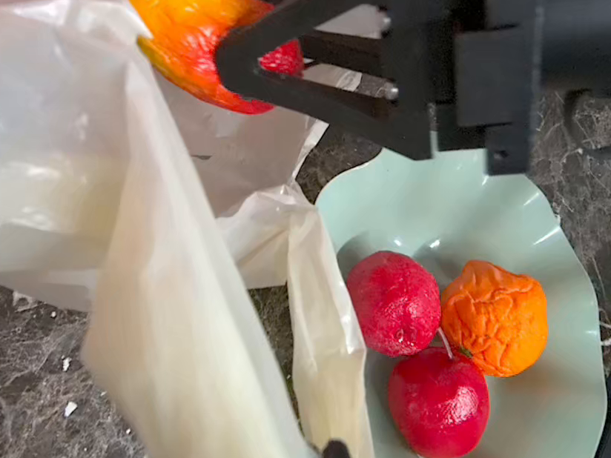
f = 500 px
<question>Depth estimate for the surface at column 462, row 15, please. Use m.</question>
<answer>0.130 m</answer>
<question>please estimate depth for the surface at column 603, row 311
Use m.</question>
<answer>0.443 m</answer>
<question>Estimate how far from the lens the surface at column 399, row 106 is. Use m.</question>
<answer>0.146 m</answer>
<question>what is the distance from camera to the surface at column 537, row 232 minus the distance to the surface at column 346, row 95
Use m.</question>
<answer>0.200 m</answer>
<question>For this image, determine the depth of the surface at column 391, row 276. Use m.</question>
<answer>0.288 m</answer>
<question>I'd like to know the distance between the surface at column 399, row 106 and the surface at column 462, row 15. Use m.</question>
<answer>0.029 m</answer>
<question>i need the depth for the surface at column 480, row 385
Use m.</question>
<answer>0.290 m</answer>
